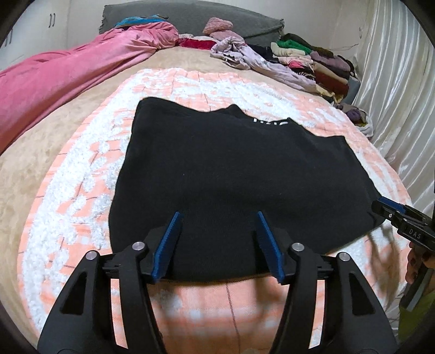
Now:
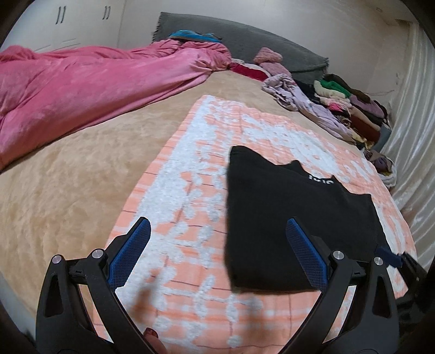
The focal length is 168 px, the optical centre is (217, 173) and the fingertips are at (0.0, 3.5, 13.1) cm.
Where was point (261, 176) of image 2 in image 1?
[180, 125]
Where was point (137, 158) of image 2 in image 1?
[56, 143]
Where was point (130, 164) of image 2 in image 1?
[50, 151]
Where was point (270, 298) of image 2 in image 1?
[191, 291]
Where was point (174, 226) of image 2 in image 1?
[73, 202]
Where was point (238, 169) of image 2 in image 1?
[146, 122]
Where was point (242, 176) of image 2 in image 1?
[151, 128]
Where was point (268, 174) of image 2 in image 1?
[191, 122]
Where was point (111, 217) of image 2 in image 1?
[28, 207]
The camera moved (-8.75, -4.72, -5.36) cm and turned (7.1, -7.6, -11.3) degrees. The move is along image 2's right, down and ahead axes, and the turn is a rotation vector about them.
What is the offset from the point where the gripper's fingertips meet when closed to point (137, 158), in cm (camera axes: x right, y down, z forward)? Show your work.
In image 1: (56, 143)
Lens distortion: too large to triangulate
Depth by eye ≈ 26.9 cm
Right of the camera ≈ -13.9 cm
Down from the camera ≈ -2.7 cm
From the fingertips = (right, down, depth) − fingertips = (-13.9, -2.7, 26.9) − (0.0, 3.5, 13.1) = (-13.9, -6.2, 13.8) cm
Between the fingers? no
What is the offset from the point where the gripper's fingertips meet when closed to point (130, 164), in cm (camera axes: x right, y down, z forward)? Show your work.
In image 1: (50, 151)
Lens distortion: too large to triangulate
Depth by eye ≈ 25.6 cm
Right of the camera ≈ -14.6 cm
Down from the camera ≈ -1.6 cm
From the fingertips = (right, down, depth) − fingertips = (-14.6, -1.6, 25.6) − (0.0, 3.5, 13.1) = (-14.6, -5.1, 12.5) cm
Between the fingers? no
